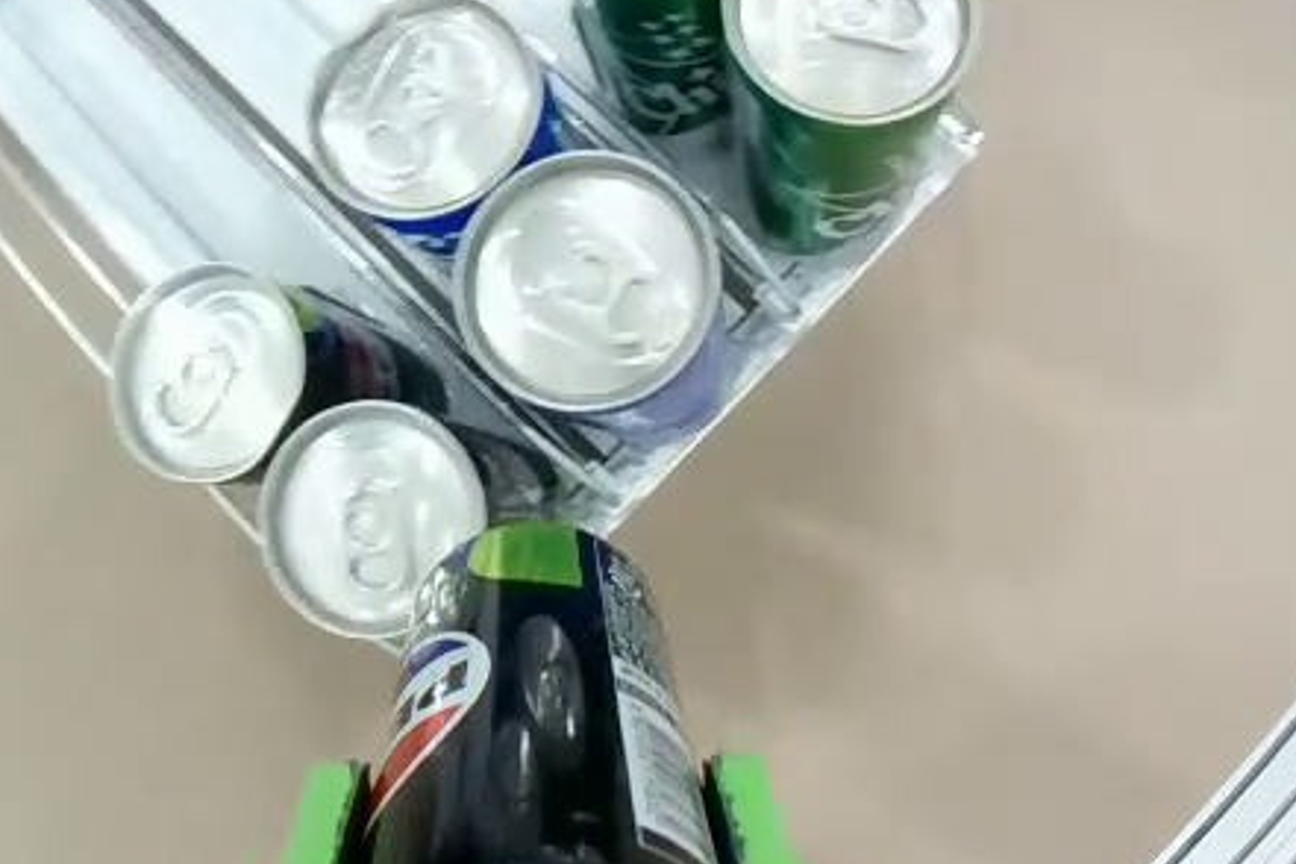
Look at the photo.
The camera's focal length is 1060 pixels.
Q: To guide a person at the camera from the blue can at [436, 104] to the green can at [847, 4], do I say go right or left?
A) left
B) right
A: B
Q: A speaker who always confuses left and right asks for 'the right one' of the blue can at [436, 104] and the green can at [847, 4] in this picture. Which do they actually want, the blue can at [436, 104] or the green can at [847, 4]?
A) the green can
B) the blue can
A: B
